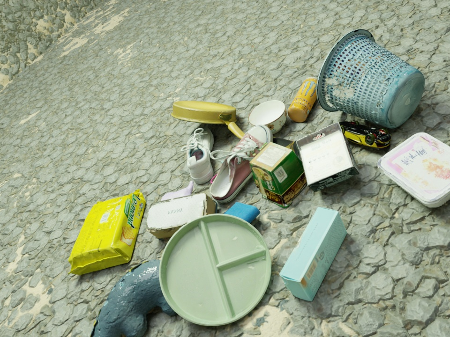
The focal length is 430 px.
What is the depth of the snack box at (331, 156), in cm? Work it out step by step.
Edge pixels: (314, 132), (334, 184)
True span across the view ≈ 12.9 cm
Span in the image = sqrt((334 - 314)^2 + (184 - 132)^2) = 56 px
Depth = focal length * true span / span in the image = 430 * 12.9 / 56 = 99.1 cm
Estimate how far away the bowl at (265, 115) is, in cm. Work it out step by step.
Edge pixels: (248, 116), (286, 116)
True span across the view ≈ 10.8 cm
Span in the image = 286 - 248 = 38 px
Depth = focal length * true span / span in the image = 430 * 10.8 / 38 = 122.2 cm
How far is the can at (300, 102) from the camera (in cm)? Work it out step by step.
Edge pixels: (316, 78), (292, 120)
True span across the view ≈ 14.2 cm
Span in the image = sqrt((316 - 292)^2 + (120 - 78)^2) = 48 px
Depth = focal length * true span / span in the image = 430 * 14.2 / 48 = 127.2 cm
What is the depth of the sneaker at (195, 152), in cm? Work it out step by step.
Edge pixels: (198, 128), (197, 184)
True span across the view ≈ 16.5 cm
Span in the image = sqrt((198 - 197)^2 + (184 - 128)^2) = 56 px
Depth = focal length * true span / span in the image = 430 * 16.5 / 56 = 126.7 cm
